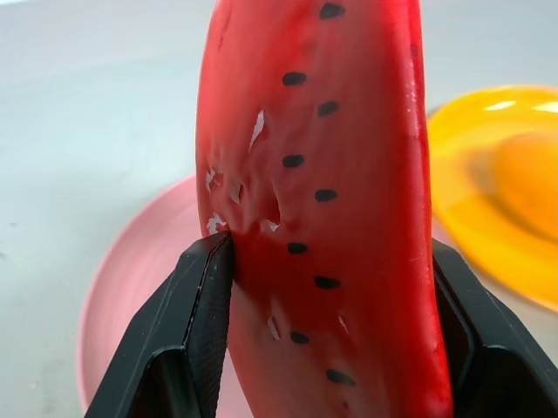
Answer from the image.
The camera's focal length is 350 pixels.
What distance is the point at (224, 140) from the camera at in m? 0.097 meters
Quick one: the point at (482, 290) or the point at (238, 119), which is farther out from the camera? The point at (238, 119)
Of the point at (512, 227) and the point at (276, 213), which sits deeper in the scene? The point at (512, 227)
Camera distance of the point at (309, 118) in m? 0.069 meters
